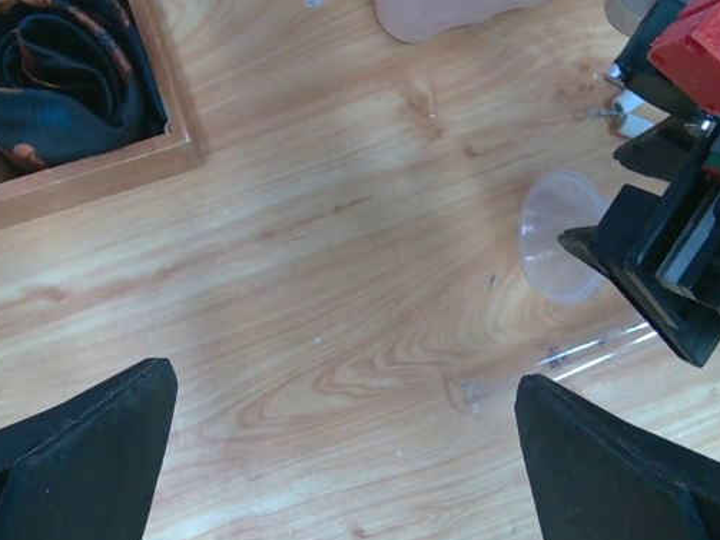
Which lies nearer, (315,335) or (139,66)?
(139,66)

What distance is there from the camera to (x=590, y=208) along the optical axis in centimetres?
33.6

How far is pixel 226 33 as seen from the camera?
1.052ft

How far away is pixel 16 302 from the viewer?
303mm

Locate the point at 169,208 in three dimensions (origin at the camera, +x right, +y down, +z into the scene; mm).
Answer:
(-97, -31, 313)

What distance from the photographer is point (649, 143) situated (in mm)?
255

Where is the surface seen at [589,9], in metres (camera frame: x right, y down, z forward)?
(0.122, -0.139, 0.340)

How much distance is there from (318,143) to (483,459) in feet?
0.611

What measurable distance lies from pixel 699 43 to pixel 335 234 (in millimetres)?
217

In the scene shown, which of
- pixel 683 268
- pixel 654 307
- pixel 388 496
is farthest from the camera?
pixel 388 496

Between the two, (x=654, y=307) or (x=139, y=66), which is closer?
(x=654, y=307)

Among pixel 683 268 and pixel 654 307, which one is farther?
pixel 654 307

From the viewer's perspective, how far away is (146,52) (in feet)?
0.877

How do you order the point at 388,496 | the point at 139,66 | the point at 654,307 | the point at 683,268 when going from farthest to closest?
1. the point at 388,496
2. the point at 139,66
3. the point at 654,307
4. the point at 683,268

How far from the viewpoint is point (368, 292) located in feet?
1.055

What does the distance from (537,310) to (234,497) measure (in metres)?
0.186

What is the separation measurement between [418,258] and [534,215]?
67 mm

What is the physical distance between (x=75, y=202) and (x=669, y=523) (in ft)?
0.969

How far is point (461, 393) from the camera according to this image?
324mm

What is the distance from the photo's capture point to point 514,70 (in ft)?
1.099

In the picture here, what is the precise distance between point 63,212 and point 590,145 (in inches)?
10.89

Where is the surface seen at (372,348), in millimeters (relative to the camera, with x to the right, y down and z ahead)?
(6, 41, 320)

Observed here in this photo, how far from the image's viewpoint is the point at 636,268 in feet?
0.538
